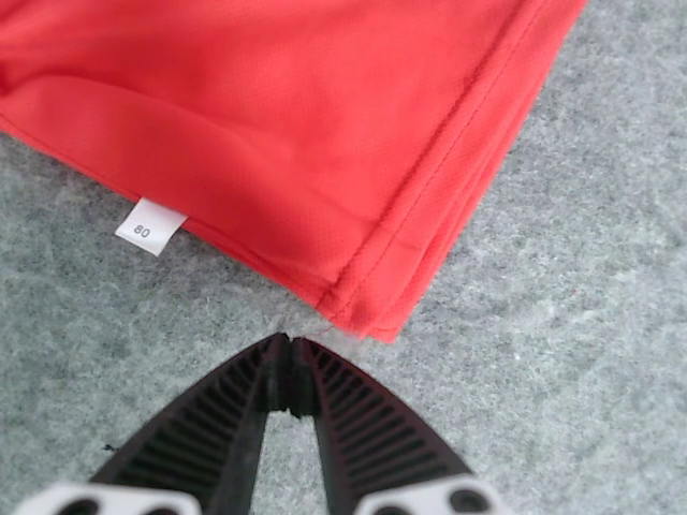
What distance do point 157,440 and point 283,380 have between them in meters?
0.037

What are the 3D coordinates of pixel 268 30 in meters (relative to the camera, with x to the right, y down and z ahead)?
(-0.023, -0.077, 0.169)

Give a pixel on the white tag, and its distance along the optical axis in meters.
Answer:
[149, 227], 0.165 meters

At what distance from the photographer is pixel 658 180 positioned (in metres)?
0.176

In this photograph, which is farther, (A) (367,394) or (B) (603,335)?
(B) (603,335)

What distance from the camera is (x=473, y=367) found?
17.4 centimetres

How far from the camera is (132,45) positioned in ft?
0.552

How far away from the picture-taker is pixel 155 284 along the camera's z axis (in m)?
0.175

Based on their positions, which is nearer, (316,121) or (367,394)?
(367,394)

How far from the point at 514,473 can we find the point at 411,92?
0.138 m

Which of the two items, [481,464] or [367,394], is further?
[481,464]

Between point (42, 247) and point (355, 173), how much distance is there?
0.115 m

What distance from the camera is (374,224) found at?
0.165 metres

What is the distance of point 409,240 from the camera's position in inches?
6.43

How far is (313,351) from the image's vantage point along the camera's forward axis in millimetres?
124

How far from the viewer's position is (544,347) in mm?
174

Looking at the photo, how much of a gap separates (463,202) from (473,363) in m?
0.057

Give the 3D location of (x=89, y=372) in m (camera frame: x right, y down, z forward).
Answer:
(-0.087, 0.042, 0.173)
